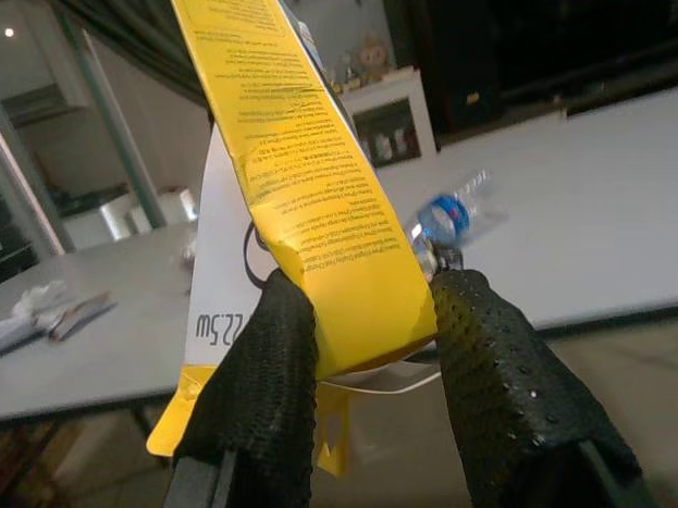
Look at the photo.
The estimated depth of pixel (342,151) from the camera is 126 millimeters.
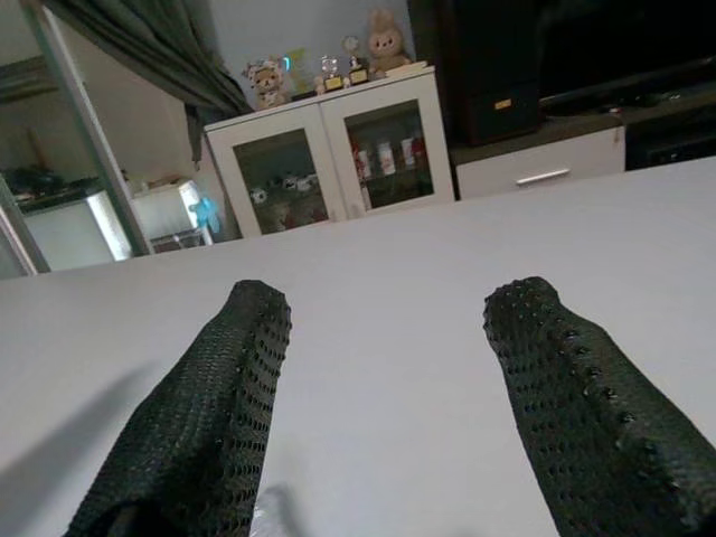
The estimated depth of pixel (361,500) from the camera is 201 millimeters.
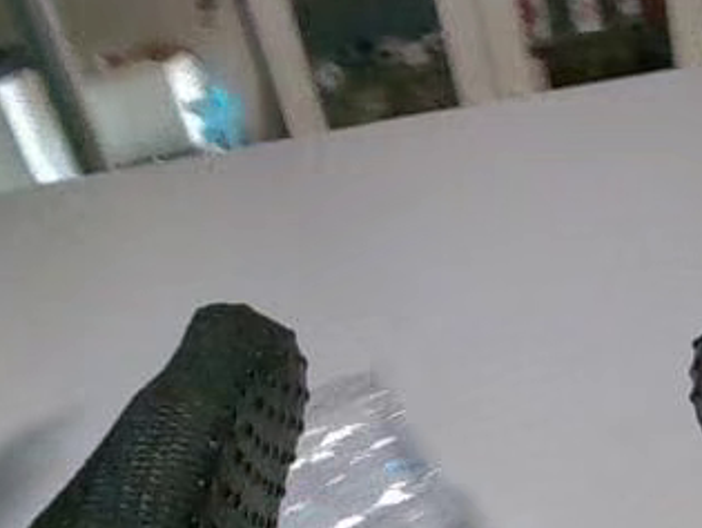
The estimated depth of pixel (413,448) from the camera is 292 millimeters.
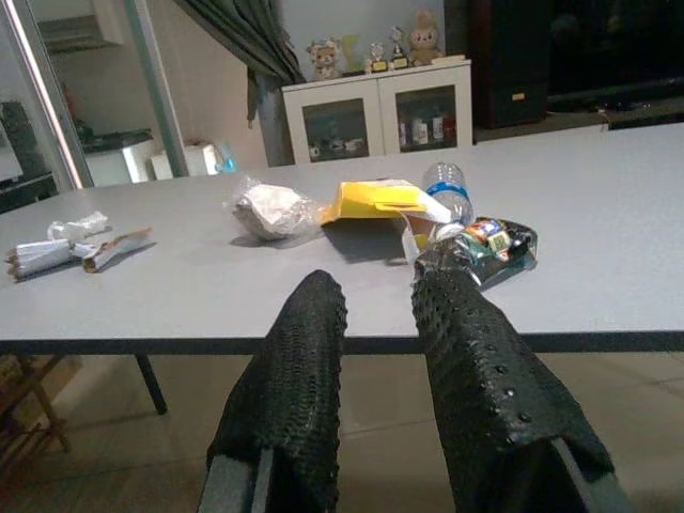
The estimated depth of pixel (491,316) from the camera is 76 millimeters.
